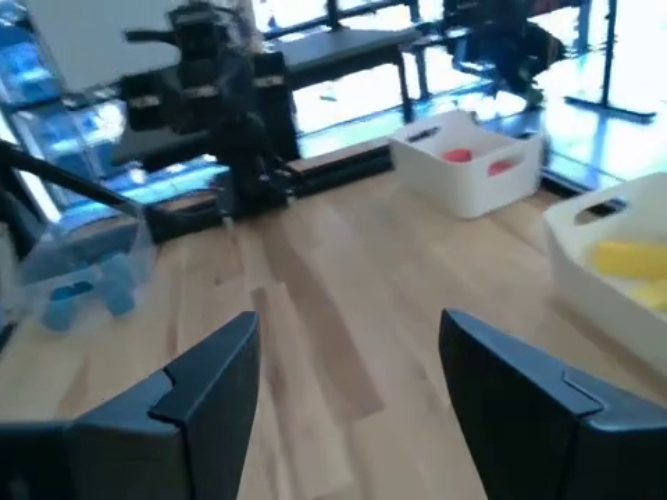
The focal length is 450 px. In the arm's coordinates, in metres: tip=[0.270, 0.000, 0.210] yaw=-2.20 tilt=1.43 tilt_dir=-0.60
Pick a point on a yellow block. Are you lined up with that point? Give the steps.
Yellow block: pixel (645, 261)
Spot straight below the gripper: below the picture
Offset right in the picture ≈ 0.251 m
Offset up in the picture ≈ 0.259 m
Picture right, in the arm's axes = (cos(yaw), sin(yaw)) = (cos(-2.20), sin(-2.20)) = (-0.589, -0.808)
Picture up, in the arm's axes = (-sin(yaw), cos(yaw)) = (0.808, -0.589)
Move = offset right * picture right + offset up * picture up = 0.251 * (-0.589, -0.808) + 0.259 * (0.808, -0.589) = (0.061, -0.355) m
Goal = tip + move = (0.270, 0.000) + (0.061, -0.355) = (0.331, -0.355) m
Distance to move = sqrt(0.061^2 + (-0.355)^2) = 0.360 m
Lined up (within 0.02 m)? 0.360 >= 0.02, so no
